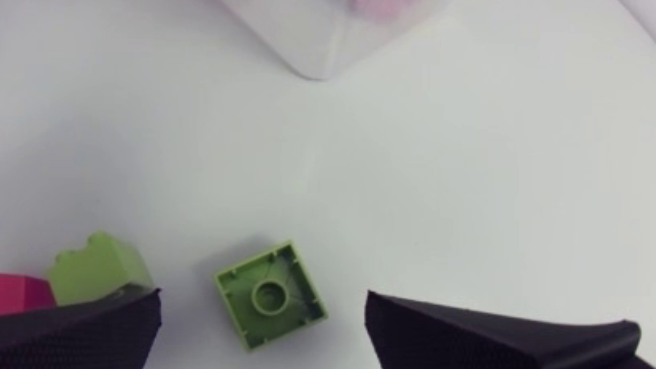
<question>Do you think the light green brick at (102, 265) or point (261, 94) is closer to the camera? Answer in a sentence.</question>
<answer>Of the light green brick at (102, 265) and point (261, 94), nearest the camera position is the light green brick at (102, 265).</answer>
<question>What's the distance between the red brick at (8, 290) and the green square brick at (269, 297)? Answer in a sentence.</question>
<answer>From the red brick at (8, 290) to the green square brick at (269, 297) it is 0.104 m.</answer>
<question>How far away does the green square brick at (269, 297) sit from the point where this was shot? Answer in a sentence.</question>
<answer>The picture puts the green square brick at (269, 297) at a depth of 0.127 m.</answer>
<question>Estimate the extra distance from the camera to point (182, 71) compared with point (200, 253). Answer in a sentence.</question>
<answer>Behind point (200, 253), at a greater camera distance, sits point (182, 71), by 0.029 m.</answer>
